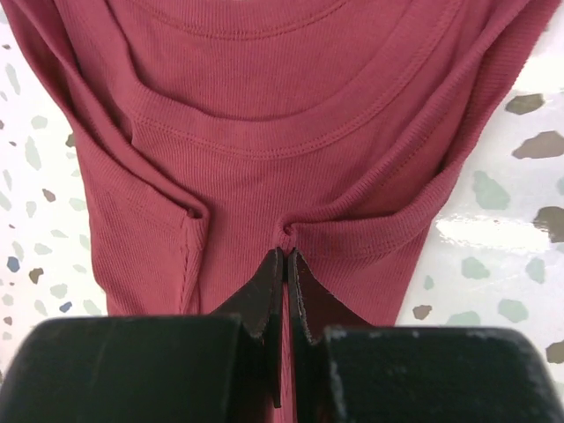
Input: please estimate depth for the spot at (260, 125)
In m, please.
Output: 0.176 m
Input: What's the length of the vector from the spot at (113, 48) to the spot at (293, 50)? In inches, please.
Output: 3.9 in
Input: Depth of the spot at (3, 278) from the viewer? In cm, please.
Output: 28.1 cm
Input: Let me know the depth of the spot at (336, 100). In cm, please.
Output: 16.4 cm
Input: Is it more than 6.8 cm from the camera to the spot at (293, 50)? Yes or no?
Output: yes
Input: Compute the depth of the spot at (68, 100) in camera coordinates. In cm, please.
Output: 19.9 cm
